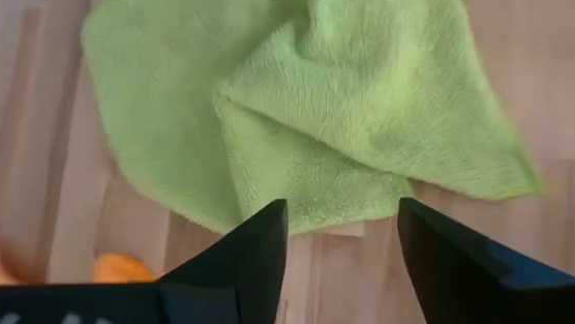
How big is the gap between the gripper tips and the towel located at x=309, y=102? A rough figure will do.
=> Approximately 4 in
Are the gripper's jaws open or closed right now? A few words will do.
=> The gripper is open.
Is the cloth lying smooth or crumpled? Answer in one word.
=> Crumpled
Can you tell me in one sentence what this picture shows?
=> A rumpled light green cloth lies on a wooden surface in front of two dark gripper fingers, with a bit of something orange at the lower left.
